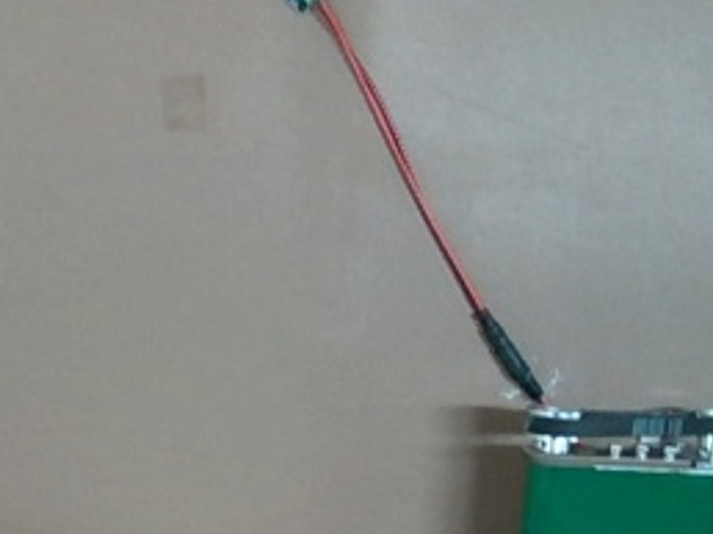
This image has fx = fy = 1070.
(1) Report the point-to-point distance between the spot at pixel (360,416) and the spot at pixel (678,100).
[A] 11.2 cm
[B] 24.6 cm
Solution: [B] 24.6 cm
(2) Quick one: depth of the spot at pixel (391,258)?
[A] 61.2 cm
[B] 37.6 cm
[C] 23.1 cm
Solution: [A] 61.2 cm
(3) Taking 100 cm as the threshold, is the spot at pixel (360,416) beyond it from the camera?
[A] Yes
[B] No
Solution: [B] No
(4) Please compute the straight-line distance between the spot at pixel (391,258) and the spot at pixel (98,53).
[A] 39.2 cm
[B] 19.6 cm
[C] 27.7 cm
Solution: [B] 19.6 cm
